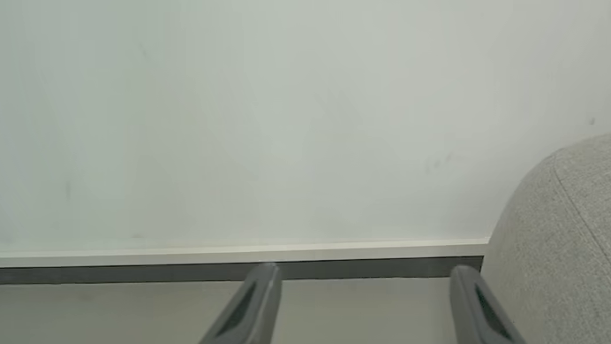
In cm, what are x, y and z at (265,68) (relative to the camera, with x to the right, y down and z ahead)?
(-4.9, -12.5, 57.7)

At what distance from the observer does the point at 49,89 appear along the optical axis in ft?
2.135

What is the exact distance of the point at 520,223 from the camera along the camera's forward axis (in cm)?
29.6

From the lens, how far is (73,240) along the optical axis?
774mm

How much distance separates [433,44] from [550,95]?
15.8 cm

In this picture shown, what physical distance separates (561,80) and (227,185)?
0.469 metres

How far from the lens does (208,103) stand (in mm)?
615

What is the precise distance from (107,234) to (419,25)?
584mm

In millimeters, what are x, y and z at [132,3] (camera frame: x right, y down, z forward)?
(-200, -194, 575)

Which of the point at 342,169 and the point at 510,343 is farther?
the point at 342,169

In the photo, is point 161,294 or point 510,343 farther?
point 161,294

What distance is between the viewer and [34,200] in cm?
74.9

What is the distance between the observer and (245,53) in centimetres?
57.4

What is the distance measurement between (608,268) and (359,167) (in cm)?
42.4

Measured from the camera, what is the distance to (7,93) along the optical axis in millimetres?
666

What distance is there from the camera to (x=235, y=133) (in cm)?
62.6

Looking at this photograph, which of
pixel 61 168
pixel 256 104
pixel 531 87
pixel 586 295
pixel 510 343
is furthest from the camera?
pixel 61 168

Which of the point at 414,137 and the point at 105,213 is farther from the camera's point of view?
the point at 105,213

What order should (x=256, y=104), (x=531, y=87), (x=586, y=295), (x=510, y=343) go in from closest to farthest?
1. (x=510, y=343)
2. (x=586, y=295)
3. (x=531, y=87)
4. (x=256, y=104)

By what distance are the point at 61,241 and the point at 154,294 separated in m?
0.182

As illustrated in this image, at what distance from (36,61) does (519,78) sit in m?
0.615

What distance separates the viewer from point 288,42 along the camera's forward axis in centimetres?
55.7

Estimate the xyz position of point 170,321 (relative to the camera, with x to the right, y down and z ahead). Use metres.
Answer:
(-0.215, 0.236, 0.688)
